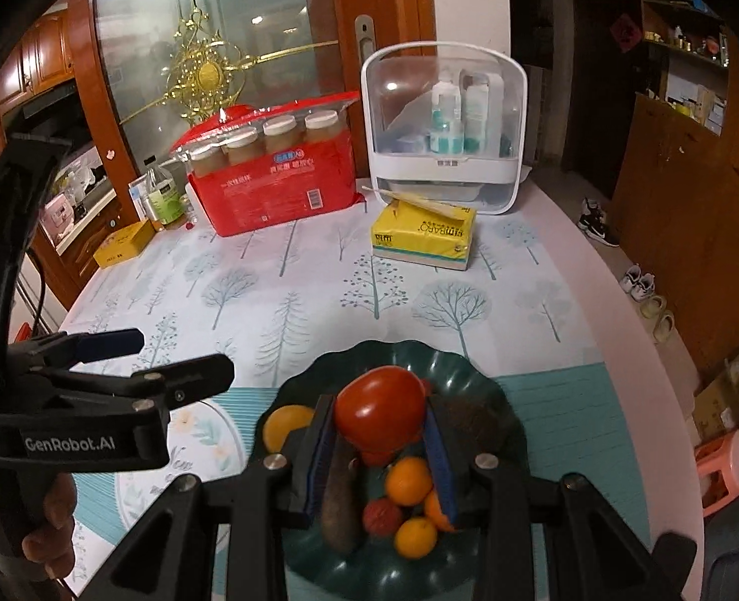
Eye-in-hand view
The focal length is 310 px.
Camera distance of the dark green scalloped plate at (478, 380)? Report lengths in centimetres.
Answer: It's about 25.5 centimetres away.
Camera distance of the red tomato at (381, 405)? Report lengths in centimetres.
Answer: It's roughly 10.1 centimetres from the lens.
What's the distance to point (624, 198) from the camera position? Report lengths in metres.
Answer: Depth: 1.352 metres.
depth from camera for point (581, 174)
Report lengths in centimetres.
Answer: That's 225.2 centimetres.
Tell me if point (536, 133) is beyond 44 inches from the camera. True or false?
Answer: True.
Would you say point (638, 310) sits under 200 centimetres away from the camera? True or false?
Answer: True.
